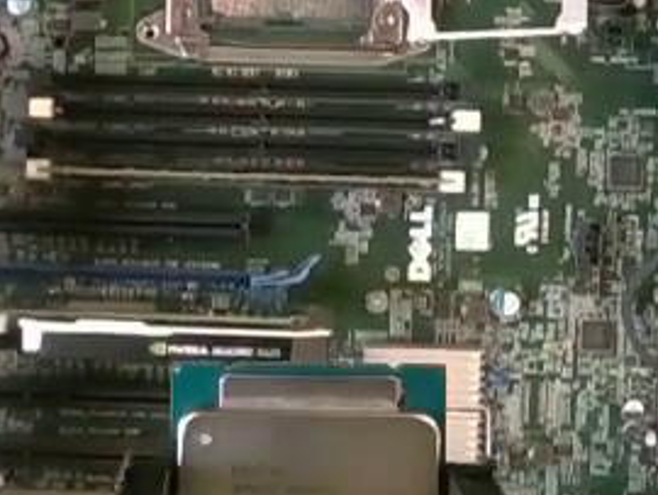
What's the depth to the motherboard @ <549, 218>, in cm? 35.0 cm
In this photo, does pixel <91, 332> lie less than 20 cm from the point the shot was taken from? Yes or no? No
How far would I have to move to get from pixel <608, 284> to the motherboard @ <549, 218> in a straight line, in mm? 32 mm
